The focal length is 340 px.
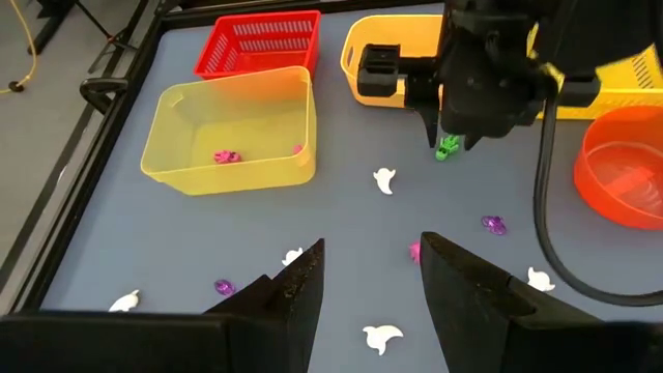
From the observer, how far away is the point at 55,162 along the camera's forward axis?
1.682m

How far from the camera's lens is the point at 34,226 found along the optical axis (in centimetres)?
151.7

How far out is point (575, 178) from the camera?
1.075ft

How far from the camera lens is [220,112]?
443mm

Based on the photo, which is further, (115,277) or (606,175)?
(115,277)

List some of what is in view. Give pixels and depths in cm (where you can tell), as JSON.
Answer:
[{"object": "clear yellow tray", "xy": [170, 165]}, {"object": "white ghost", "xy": [385, 180], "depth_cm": 36.1}, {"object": "red basket", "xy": [259, 44], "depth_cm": 49.3}]

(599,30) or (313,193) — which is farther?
(313,193)

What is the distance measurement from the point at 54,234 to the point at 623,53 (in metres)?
0.546

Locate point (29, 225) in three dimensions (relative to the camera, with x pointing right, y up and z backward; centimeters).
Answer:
(-140.3, -16.3, -152.5)

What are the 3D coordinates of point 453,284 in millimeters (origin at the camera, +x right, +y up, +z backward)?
(28, -23, -80)

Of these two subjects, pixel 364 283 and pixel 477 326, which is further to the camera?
pixel 364 283

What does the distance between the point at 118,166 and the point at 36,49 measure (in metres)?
2.546

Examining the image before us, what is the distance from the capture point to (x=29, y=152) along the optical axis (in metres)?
1.746

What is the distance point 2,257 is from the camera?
4.798 feet

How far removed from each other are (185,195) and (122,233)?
0.283 ft

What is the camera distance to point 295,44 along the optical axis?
1.584 feet

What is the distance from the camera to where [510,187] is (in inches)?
13.48

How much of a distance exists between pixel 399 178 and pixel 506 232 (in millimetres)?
118
